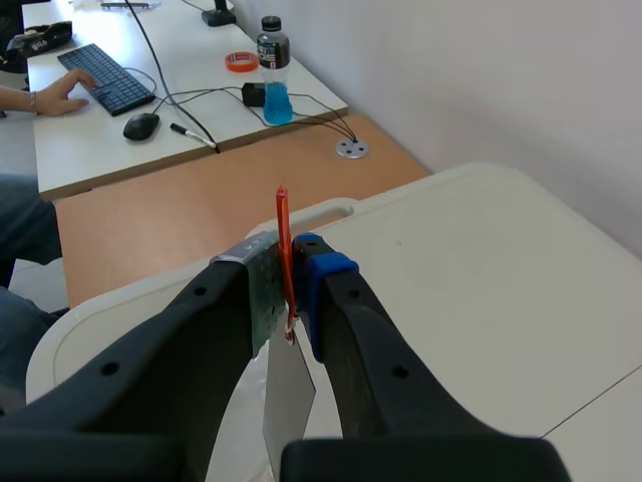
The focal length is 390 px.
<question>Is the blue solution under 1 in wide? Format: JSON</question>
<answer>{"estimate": false}</answer>
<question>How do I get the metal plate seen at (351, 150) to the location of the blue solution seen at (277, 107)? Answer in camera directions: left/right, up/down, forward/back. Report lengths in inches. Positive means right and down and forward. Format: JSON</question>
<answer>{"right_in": -6.6, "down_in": -4.2, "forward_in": 1.6}</answer>
